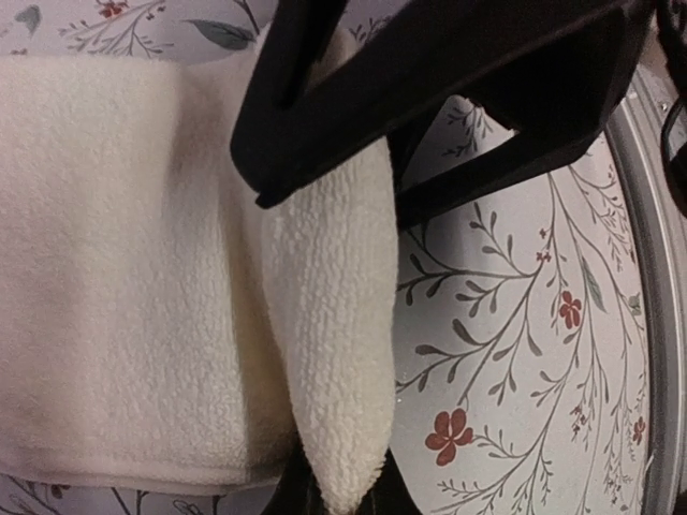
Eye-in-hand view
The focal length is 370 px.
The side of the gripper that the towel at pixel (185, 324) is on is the left.
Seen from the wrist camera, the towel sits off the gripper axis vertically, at 1 in up.
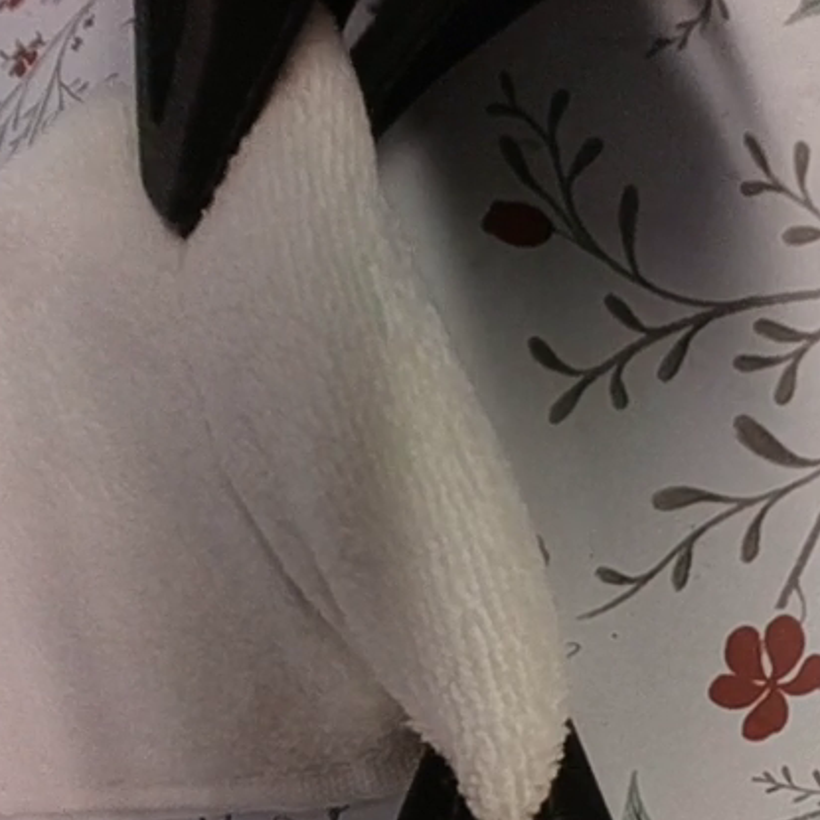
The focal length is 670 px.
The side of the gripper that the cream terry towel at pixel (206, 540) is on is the left.
